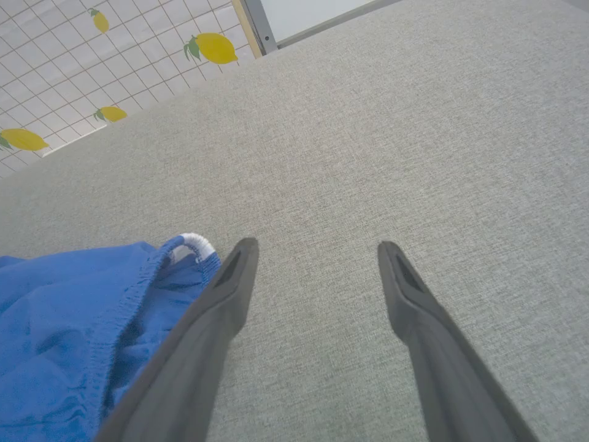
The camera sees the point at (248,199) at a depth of 21.5 centimeters.
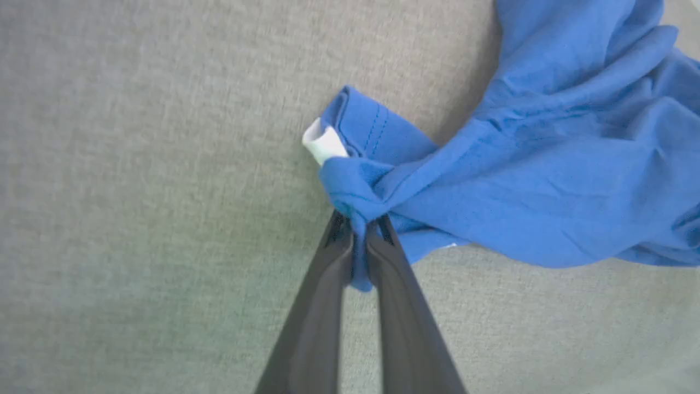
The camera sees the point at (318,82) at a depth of 11.4 centimeters.
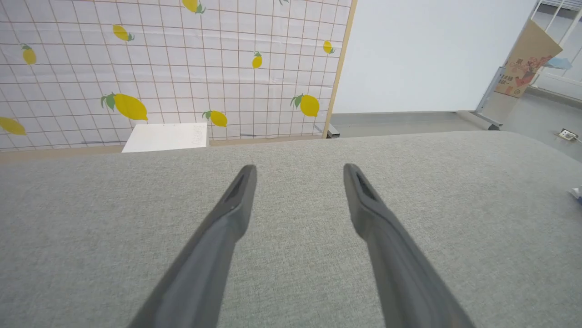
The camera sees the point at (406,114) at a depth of 131.5 centimeters.
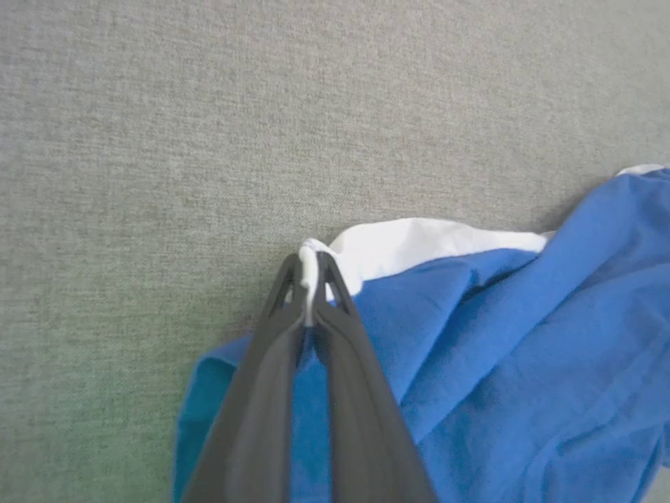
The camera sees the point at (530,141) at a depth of 17.7 centimeters.
